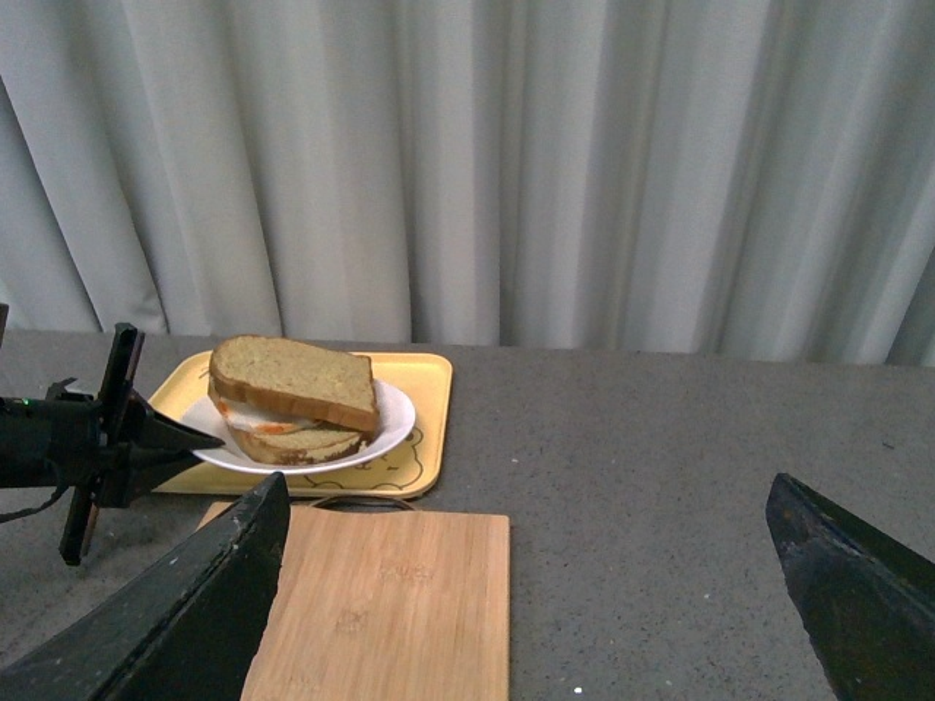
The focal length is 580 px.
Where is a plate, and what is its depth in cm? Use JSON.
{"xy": [398, 412], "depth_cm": 53.7}
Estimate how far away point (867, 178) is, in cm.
60.3
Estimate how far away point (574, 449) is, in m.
0.55
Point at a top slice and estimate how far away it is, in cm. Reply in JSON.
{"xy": [284, 376], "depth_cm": 50.3}
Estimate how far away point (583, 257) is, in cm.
66.4
